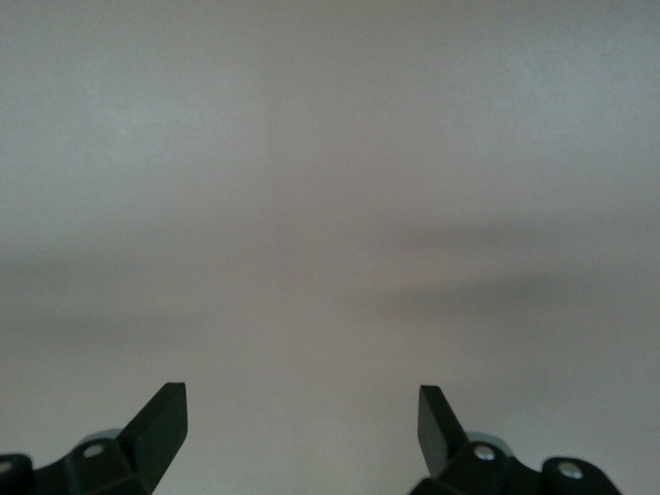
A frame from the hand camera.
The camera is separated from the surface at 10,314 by 498 mm.
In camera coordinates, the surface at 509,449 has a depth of 547 mm.
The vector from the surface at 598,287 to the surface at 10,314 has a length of 743 mm.
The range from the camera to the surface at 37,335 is 505 mm.
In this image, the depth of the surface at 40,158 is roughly 459 mm.
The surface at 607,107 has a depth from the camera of 456 mm.
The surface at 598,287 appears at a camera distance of 501 mm.
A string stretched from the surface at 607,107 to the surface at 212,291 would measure 515 mm.
